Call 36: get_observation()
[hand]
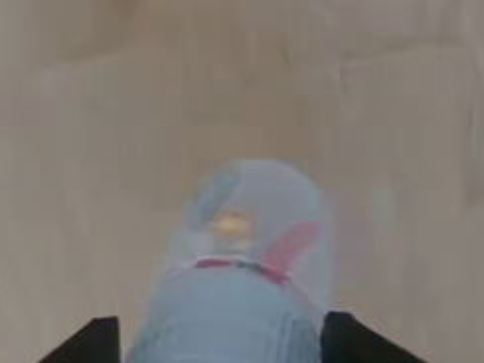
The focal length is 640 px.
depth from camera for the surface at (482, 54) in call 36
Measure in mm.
140 millimeters.
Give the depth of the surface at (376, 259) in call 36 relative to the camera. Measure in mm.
155 millimeters.
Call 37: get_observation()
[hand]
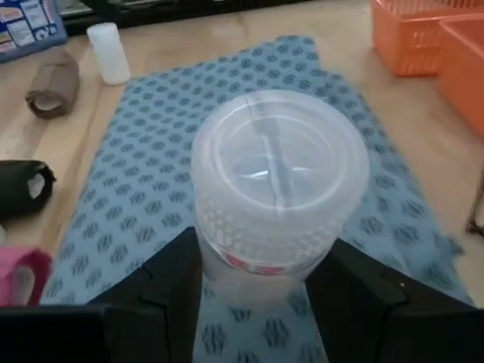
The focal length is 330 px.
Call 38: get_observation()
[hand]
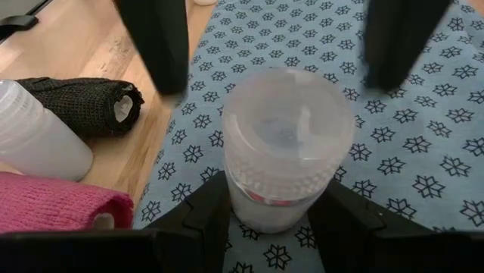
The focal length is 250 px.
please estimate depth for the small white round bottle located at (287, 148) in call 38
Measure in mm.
64 millimeters.
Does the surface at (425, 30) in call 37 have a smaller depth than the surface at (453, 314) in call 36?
No.
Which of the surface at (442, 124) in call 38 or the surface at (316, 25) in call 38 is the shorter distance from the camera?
The surface at (442, 124) in call 38.
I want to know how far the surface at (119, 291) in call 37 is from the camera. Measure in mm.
62 millimeters.
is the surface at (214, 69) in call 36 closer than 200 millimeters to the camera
Yes.
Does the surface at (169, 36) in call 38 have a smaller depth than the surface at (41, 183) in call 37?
Yes.
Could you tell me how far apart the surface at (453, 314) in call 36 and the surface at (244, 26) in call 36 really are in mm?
85 millimeters.
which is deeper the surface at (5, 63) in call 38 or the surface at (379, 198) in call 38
The surface at (5, 63) in call 38.
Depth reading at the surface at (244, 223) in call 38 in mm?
98 millimeters.
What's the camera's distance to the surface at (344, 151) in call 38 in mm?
63 millimeters.
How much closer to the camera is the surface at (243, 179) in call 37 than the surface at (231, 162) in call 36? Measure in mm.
83 millimeters.
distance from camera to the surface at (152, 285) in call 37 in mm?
64 millimeters.
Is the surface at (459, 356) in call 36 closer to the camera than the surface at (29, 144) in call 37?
Yes.
